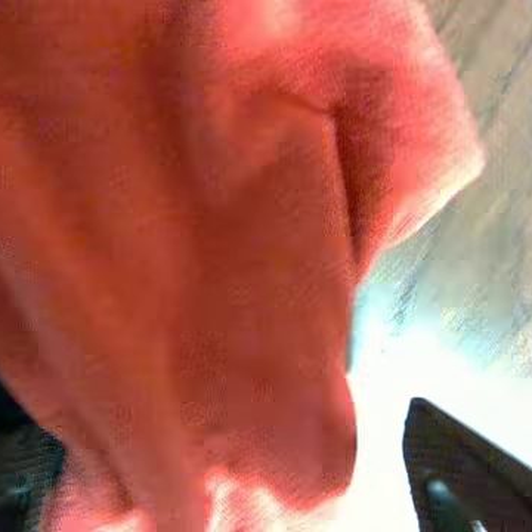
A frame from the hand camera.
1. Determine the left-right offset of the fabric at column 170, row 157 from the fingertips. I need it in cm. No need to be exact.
1 centimetre to the left
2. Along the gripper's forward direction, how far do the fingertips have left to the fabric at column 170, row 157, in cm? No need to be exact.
2 centimetres
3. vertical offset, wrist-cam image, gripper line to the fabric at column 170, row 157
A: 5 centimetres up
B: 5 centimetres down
A
